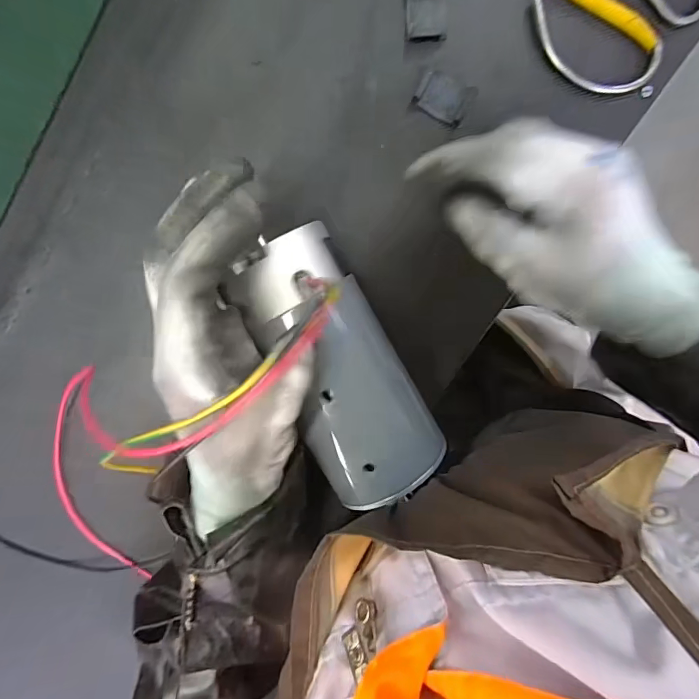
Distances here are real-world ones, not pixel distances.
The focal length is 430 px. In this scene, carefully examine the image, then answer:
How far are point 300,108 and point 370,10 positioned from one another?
0.252 feet

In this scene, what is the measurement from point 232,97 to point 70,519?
1.145ft

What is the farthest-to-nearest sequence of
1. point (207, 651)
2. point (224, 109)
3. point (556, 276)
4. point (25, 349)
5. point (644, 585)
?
point (25, 349)
point (224, 109)
point (207, 651)
point (556, 276)
point (644, 585)

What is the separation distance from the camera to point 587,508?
0.175m

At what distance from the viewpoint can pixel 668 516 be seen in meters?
0.169

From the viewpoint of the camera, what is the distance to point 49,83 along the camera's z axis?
28.5cm

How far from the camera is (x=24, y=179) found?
299mm

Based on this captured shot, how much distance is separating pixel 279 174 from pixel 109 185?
0.124 metres

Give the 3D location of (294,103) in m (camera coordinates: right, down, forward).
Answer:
(-0.037, -0.167, 0.280)

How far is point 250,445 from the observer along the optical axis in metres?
0.179

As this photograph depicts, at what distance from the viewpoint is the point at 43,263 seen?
315 mm

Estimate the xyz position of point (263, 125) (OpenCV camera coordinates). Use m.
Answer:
(-0.058, -0.152, 0.280)

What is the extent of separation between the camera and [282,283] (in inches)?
9.12

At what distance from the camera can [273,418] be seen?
183mm

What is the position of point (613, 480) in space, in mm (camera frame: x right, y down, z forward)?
(113, 56, 188)

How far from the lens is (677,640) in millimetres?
139

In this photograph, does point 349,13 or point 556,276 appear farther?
point 349,13

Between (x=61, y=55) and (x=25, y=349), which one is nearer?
(x=61, y=55)

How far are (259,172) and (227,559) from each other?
0.235 m

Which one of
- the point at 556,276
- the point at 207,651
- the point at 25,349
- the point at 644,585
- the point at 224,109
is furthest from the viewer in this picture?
the point at 25,349

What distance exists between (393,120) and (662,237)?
0.175 metres

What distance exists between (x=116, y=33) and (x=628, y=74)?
343mm

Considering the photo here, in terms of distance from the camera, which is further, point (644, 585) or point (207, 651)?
point (207, 651)
